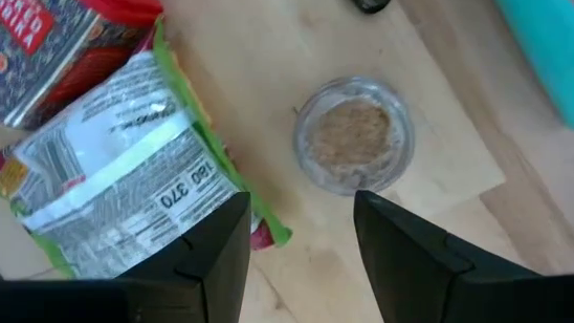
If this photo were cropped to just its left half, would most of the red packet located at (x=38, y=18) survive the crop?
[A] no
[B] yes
B
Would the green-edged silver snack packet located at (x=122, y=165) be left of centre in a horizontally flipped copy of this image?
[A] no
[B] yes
A
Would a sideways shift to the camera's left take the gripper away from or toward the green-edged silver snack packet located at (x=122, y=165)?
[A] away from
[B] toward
B
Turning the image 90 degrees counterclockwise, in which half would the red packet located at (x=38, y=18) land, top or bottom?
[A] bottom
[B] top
A
